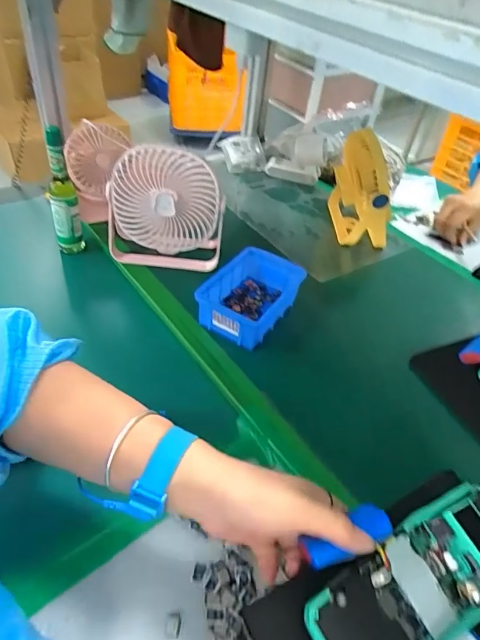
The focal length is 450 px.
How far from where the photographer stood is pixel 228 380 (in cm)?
55.3

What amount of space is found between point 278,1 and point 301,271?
0.34m

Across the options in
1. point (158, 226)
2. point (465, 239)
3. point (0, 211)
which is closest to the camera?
point (158, 226)

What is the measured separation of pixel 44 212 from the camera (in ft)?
2.57

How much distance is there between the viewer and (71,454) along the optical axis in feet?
1.11

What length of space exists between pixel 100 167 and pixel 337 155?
0.51 metres

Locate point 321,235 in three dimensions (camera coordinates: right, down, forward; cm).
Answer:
(14.7, -15.4, 80.8)

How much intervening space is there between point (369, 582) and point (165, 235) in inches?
20.23

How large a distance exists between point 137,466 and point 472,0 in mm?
340

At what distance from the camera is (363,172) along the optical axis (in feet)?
2.30

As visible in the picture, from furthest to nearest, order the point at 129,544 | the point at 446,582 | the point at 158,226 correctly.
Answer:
the point at 158,226 > the point at 129,544 > the point at 446,582

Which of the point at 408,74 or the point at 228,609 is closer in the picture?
the point at 408,74

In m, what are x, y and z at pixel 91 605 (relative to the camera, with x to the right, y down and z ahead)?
(-0.119, 0.230, 0.359)

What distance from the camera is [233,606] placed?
36.8 centimetres

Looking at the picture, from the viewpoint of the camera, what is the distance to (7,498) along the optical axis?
0.42m

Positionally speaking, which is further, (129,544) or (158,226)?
(158,226)

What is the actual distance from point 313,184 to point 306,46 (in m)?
0.63

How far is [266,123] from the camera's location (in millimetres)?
988

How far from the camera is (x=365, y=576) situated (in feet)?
1.10

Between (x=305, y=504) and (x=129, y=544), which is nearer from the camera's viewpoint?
(x=305, y=504)

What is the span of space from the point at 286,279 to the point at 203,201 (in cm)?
15.9

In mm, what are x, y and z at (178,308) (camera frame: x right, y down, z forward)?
(-84, -16, 614)

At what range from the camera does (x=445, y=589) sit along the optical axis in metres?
0.35
